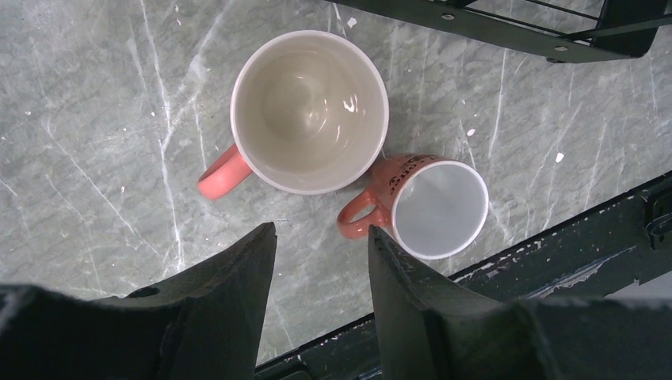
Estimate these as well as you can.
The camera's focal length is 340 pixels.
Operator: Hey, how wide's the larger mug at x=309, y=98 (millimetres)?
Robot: ~80 millimetres
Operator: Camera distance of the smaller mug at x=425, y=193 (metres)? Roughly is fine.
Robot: ~0.29 metres
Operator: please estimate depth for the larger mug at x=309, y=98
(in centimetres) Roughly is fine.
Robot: ~26 centimetres
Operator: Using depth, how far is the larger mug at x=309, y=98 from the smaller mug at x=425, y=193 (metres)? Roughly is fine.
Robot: ~0.13 metres
